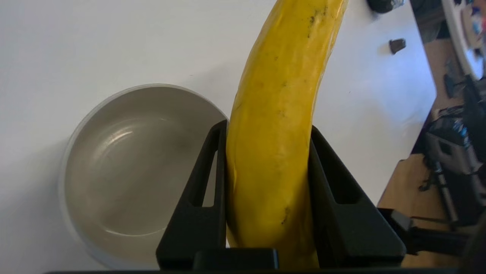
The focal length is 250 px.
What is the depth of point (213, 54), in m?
0.257
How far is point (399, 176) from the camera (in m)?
0.536
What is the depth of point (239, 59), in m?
0.278
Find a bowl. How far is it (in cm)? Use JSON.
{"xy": [82, 125], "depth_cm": 12.9}
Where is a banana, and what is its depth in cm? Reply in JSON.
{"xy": [279, 125], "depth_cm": 8.1}
